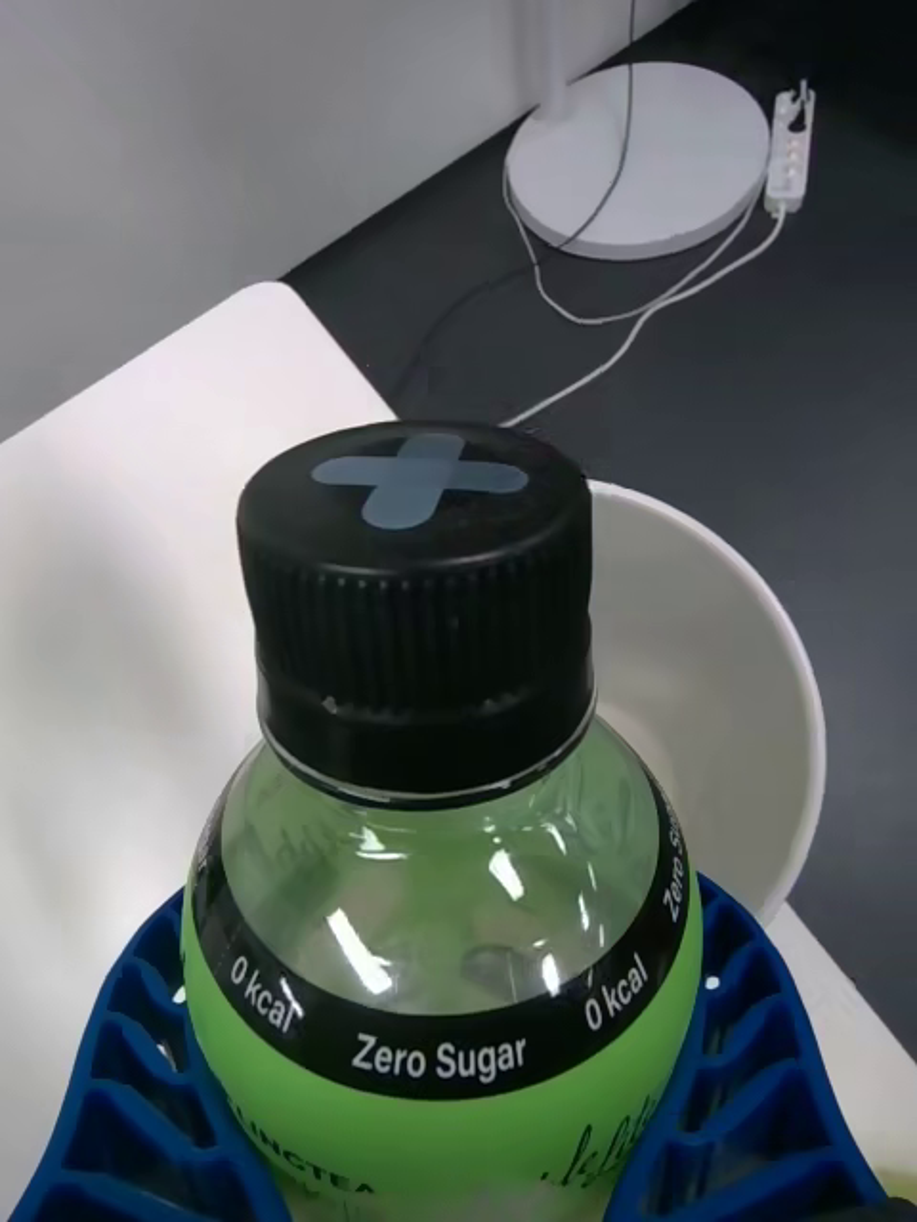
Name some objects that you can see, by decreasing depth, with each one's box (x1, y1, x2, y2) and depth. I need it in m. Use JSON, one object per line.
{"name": "white round lamp base", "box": [508, 63, 770, 260], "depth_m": 1.643}
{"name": "white power strip", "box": [764, 82, 816, 216], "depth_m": 1.570}
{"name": "white bowl", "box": [592, 483, 825, 924], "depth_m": 0.363}

